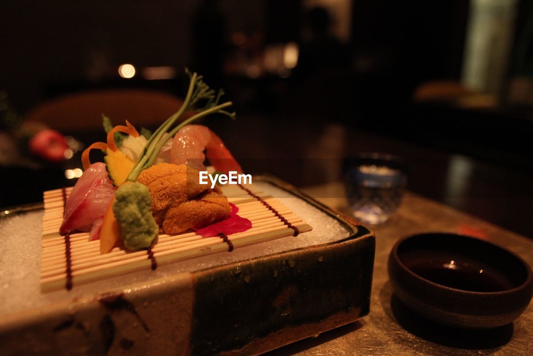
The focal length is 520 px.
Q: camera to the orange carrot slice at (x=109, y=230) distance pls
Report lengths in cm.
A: 29.5
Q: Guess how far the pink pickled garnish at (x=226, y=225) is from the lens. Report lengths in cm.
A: 32.2
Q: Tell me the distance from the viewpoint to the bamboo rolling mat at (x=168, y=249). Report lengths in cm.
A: 29.5
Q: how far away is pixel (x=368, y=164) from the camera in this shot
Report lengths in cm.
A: 52.1
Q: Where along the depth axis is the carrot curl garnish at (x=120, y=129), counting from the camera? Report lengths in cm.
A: 34.7
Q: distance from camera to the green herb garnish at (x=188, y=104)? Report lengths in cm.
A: 36.1
